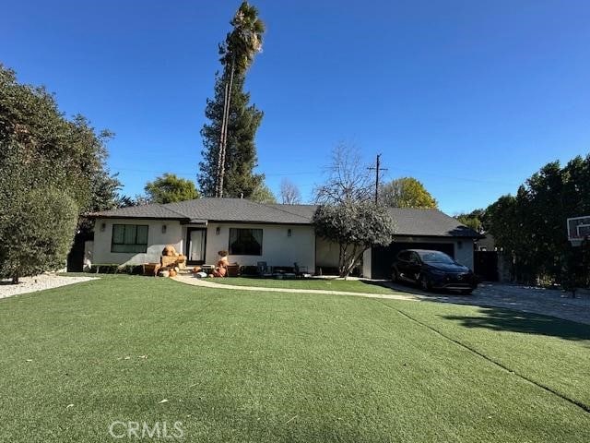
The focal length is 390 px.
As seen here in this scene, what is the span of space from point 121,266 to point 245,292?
8.98 m

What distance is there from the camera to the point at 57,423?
3.09m

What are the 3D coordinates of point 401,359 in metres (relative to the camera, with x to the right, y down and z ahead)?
(1.41, 1.83, 5.13)

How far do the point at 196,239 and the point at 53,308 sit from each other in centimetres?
1270

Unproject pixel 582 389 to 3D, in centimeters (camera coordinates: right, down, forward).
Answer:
(316, 185, 426)

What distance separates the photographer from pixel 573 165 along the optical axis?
56.7ft

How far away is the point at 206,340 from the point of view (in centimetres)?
584

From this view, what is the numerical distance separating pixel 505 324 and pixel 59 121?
1828 cm

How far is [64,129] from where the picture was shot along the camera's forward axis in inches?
675

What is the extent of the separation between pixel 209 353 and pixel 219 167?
91.4ft

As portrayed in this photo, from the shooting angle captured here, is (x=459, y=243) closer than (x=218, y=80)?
Yes

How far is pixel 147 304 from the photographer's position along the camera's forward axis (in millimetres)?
9156

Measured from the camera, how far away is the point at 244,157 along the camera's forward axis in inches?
1355

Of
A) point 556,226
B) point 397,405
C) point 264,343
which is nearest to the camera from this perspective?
point 397,405

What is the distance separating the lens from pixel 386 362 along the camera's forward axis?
4.98 meters

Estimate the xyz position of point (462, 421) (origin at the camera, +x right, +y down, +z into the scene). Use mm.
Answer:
(1464, 1746, 3381)

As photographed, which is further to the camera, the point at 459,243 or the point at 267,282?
the point at 459,243

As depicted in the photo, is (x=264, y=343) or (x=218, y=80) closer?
(x=264, y=343)

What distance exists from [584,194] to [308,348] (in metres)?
16.9

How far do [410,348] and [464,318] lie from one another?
11.6 ft

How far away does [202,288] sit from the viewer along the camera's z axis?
42.0 feet

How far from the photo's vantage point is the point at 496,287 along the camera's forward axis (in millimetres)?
17594

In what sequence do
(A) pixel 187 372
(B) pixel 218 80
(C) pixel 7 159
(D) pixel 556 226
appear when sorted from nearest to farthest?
(A) pixel 187 372
(C) pixel 7 159
(D) pixel 556 226
(B) pixel 218 80
